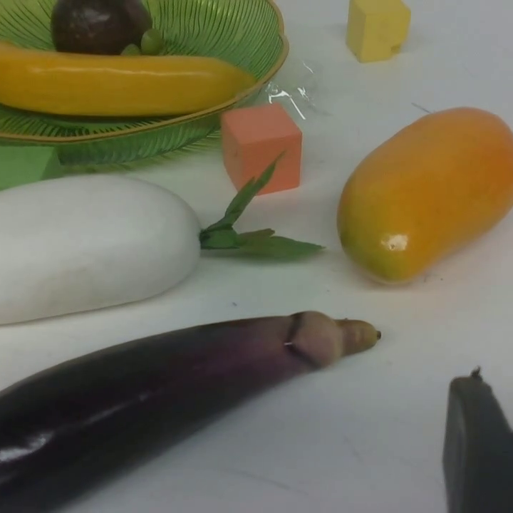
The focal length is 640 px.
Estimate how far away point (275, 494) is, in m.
0.229
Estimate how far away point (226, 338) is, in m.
0.236
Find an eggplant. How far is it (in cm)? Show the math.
Location: (139, 400)
Edges: (93, 352), (150, 459)
Size in pixels = √((150 − 93)² + (459 − 352)²) = 121 px
True size ≈ 4.1 cm
Depth = focal length × true size / size in pixels = 640 × 4.1 / 121 = 21.7 cm
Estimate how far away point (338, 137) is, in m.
0.399
